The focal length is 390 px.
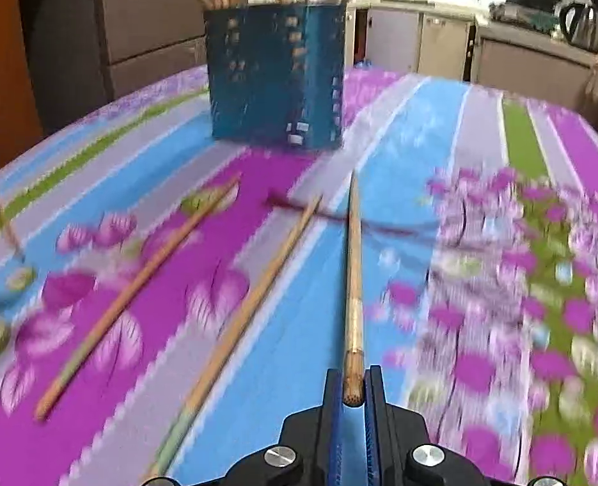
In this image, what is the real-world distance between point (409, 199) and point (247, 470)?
24.6 cm

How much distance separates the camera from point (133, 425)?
0.15 m

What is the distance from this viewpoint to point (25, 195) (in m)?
0.35

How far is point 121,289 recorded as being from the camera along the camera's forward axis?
22.2cm

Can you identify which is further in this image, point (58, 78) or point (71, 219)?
point (58, 78)

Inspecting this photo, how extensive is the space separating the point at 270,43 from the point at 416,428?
316 millimetres

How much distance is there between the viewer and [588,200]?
0.29m

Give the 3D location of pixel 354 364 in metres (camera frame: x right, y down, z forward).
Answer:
(0.019, 0.044, 0.137)

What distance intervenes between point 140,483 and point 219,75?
13.62 inches

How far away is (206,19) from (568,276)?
376 millimetres

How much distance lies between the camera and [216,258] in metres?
0.24

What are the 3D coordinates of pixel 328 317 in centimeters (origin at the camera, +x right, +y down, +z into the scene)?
(1.5, 3.7, 19.6)

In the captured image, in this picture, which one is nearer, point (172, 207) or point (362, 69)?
point (172, 207)

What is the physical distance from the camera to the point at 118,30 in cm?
74.9

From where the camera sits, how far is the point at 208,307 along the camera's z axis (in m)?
0.21

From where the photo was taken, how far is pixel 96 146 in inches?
16.96

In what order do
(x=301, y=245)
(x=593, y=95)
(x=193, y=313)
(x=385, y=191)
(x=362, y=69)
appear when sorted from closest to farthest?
(x=193, y=313)
(x=301, y=245)
(x=385, y=191)
(x=362, y=69)
(x=593, y=95)

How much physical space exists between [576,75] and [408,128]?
124.8 cm

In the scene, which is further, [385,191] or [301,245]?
[385,191]

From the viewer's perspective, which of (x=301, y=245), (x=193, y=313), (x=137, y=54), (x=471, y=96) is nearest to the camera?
(x=193, y=313)

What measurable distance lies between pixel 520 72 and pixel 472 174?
1.26 meters

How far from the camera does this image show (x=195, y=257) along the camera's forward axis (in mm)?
243

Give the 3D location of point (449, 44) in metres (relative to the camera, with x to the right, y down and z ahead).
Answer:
(1.029, -1.458, 2.430)
